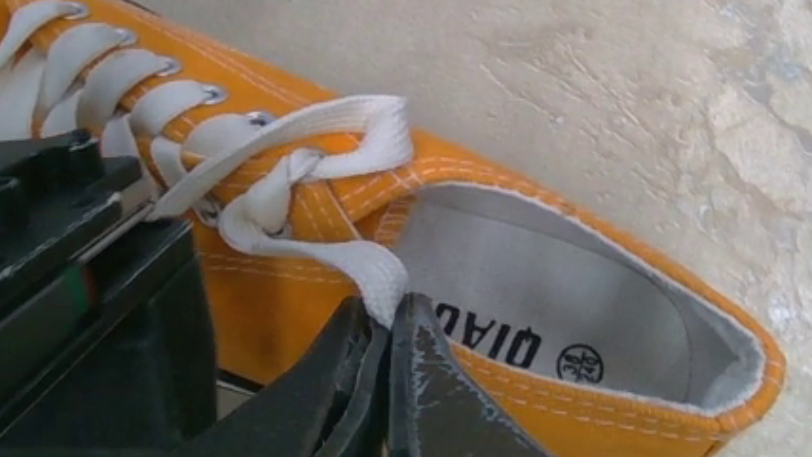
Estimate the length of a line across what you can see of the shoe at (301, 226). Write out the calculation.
True span ≈ 6.6 cm
Edges: (246, 378), (348, 98)
Span in the image = √((348 - 246)² + (378 - 98)²) = 298 px
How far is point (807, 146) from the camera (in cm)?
24.2
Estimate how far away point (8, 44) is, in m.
0.19
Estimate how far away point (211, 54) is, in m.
0.20
